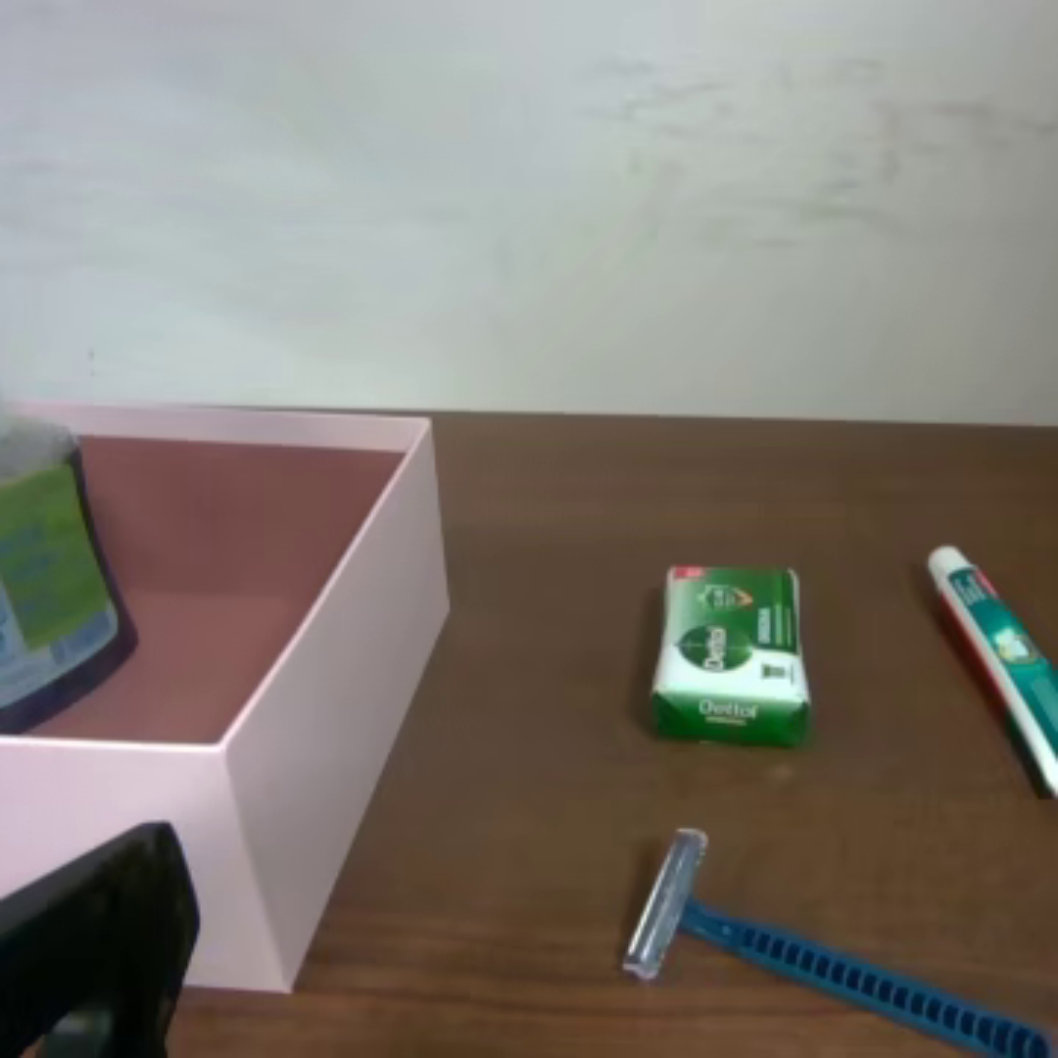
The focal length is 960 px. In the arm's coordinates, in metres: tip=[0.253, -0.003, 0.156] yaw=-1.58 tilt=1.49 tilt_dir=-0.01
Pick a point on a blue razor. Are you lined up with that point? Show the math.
Blue razor: at (812, 965)
Spot straight below the gripper: below the image
Gap right in the image ≈ 0.050 m
Gap up in the image ≈ 0.109 m
Image right, in the arm's axes = (cos(yaw), sin(yaw)) = (cos(-1.58), sin(-1.58)) = (-0.009, -1.000)
Image up, in the arm's axes = (-sin(yaw), cos(yaw)) = (1.000, -0.009)
Move = gap right × image right + gap up × image up = 0.050 × (-0.009, -1.000) + 0.109 × (1.000, -0.009) = (0.109, -0.051) m
New position = tip + move = (0.253, -0.003) + (0.109, -0.051) = (0.362, -0.054) m
Length of the move = √(0.109² + (-0.051)²) = 0.120 m
Lined up (within 0.02 m)? 0.120 ≥ 0.02, so no
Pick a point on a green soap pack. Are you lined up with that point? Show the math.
Green soap pack: at (733, 680)
Spot straight below the gripper: below the image
Gap right in the image ≈ 0.033 m
Gap up in the image ≈ 0.209 m
Image right, in the arm's axes = (cos(yaw), sin(yaw)) = (cos(-1.58), sin(-1.58)) = (-0.009, -1.000)
Image up, in the arm's axes = (-sin(yaw), cos(yaw)) = (1.000, -0.009)
Move = gap right × image right + gap up × image up = 0.033 × (-0.009, -1.000) + 0.209 × (1.000, -0.009) = (0.209, -0.035) m
New position = tip + move = (0.253, -0.003) + (0.209, -0.035) = (0.462, -0.038) m
Length of the move = √(0.209² + (-0.035)²) = 0.212 m
Lined up (within 0.02 m)? 0.212 ≥ 0.02, so no
